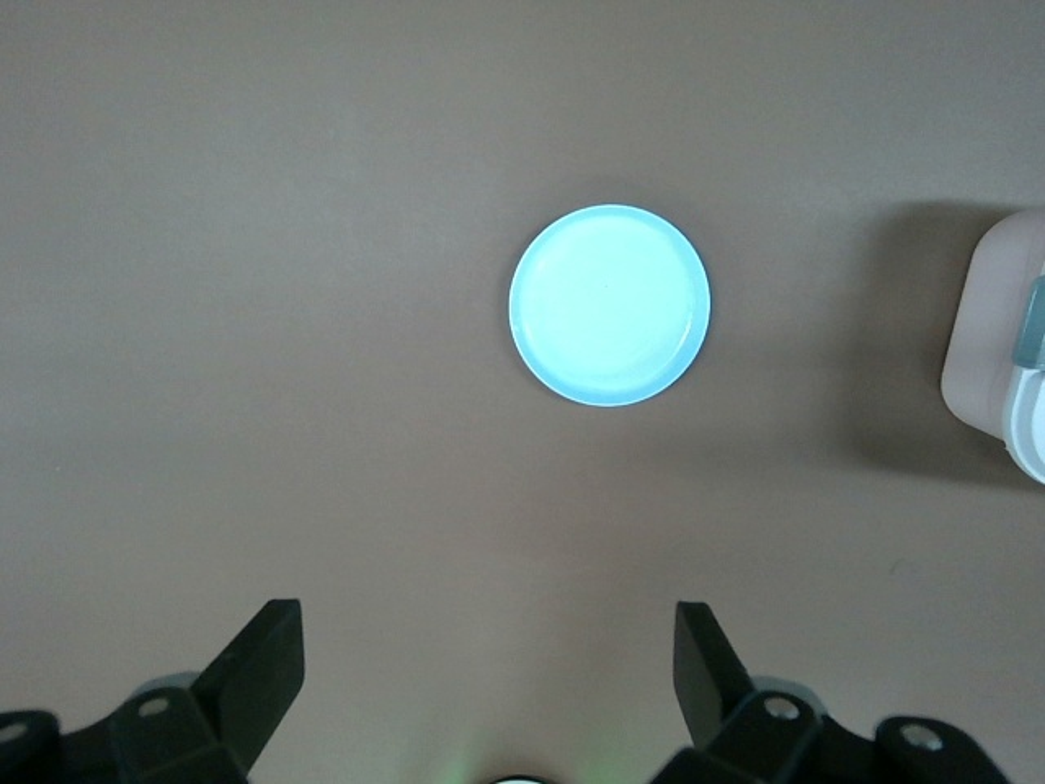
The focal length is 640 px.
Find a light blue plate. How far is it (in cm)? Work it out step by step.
Position in the image: (611, 294)
Endpoints: (538, 376), (681, 233)
Apparent size = √((681 − 538)² + (376 − 233)²) = 202 px
Real size ≈ 18.7 cm
Depth = focal length × real size ÷ apparent size = 640 × 18.7 ÷ 202 = 59.2 cm
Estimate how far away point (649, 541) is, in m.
0.651
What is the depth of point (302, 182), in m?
0.603
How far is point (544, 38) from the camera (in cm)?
56.5
